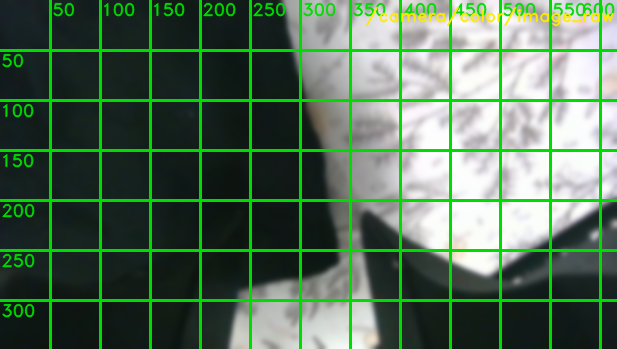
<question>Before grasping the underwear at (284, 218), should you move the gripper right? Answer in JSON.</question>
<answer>{"value": false}</answer>
